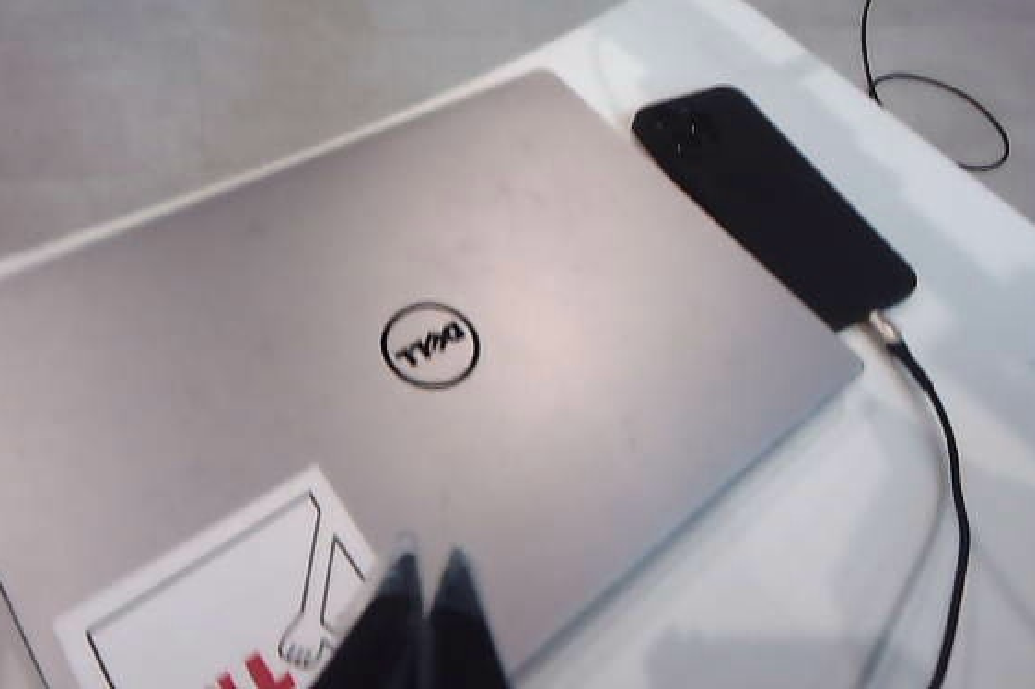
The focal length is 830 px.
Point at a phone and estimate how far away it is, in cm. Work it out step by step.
Location: (709, 137)
Endpoints: (671, 100), (879, 309)
Apparent size = √((879 - 671)² + (309 - 100)²) = 295 px
True size ≈ 16.2 cm
Depth = focal length × true size / apparent size = 830 × 16.2 / 295 = 45.6 cm
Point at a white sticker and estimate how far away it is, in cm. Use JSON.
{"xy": [240, 610], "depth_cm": 26.5}
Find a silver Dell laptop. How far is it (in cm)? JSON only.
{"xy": [468, 312], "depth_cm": 35.3}
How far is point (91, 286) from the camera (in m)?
0.326
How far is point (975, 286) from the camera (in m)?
0.447
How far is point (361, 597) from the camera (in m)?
0.275
